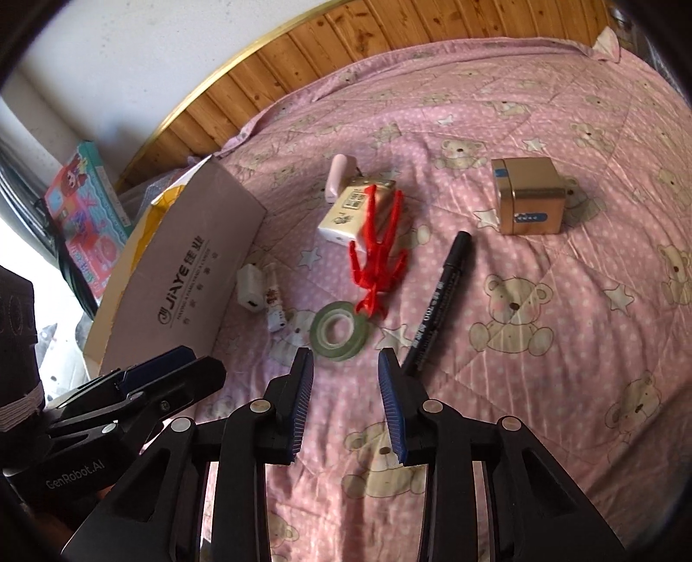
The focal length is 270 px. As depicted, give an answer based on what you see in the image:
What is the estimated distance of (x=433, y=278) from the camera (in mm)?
197

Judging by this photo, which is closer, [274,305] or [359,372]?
[359,372]

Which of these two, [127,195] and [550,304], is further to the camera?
[127,195]

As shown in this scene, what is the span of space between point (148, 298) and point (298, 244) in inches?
6.93

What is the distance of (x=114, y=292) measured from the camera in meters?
0.330

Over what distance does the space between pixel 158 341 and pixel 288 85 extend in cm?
61.8

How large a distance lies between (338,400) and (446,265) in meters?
0.127

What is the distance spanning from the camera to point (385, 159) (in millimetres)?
301

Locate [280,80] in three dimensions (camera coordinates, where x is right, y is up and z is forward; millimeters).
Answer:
(-149, 500, 490)

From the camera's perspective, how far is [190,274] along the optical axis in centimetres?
26.1

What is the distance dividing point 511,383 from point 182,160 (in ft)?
3.180

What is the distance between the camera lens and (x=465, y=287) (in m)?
0.181

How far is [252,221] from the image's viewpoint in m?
0.346

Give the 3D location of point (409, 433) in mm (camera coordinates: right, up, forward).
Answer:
(20, -44, 70)

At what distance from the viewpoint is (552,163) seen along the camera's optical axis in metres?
0.137

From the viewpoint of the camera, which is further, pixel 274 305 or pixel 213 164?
pixel 213 164

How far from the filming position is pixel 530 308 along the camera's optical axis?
148 millimetres
